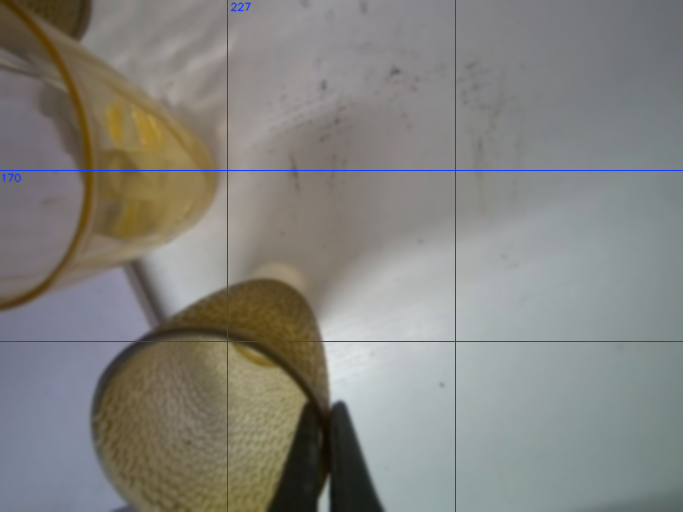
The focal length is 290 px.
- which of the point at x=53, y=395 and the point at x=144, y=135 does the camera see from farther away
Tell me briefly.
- The point at x=53, y=395 lies farther out.
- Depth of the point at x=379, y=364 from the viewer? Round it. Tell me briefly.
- 17cm from the camera.
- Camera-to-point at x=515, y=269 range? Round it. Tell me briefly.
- About 16cm from the camera.
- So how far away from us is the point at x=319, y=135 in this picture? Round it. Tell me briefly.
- Its depth is about 15cm.
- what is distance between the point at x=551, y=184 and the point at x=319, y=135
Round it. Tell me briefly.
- It's about 12cm.
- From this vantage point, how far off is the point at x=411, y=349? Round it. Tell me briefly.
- Close to 17cm.
